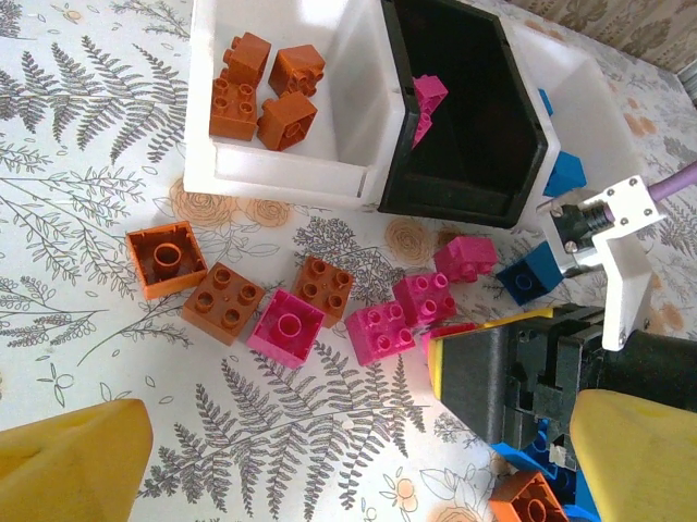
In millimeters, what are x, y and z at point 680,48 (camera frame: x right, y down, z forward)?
(539, -351, 691)

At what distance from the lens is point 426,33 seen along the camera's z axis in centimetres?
35.6

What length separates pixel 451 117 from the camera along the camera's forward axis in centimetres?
39.4

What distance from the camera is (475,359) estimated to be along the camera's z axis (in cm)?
21.1

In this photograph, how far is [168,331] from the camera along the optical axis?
0.23 metres

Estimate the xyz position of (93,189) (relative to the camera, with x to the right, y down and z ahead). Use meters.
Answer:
(-0.148, -0.041, 0.240)

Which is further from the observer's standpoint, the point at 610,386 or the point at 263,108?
the point at 263,108

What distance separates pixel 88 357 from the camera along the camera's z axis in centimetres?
20.5

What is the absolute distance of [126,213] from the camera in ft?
0.79

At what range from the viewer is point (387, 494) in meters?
0.23

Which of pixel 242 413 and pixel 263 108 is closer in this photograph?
pixel 242 413

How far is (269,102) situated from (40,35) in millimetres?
150

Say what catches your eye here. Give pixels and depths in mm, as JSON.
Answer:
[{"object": "black tray", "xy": [468, 163], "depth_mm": 369}, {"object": "loose legos", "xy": [285, 327], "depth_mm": 231}]

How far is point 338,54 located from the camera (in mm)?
339

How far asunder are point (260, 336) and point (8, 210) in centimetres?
14.6

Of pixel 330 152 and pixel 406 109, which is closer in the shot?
pixel 406 109

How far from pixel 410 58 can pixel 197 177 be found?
241 mm

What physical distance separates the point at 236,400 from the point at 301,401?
35 mm
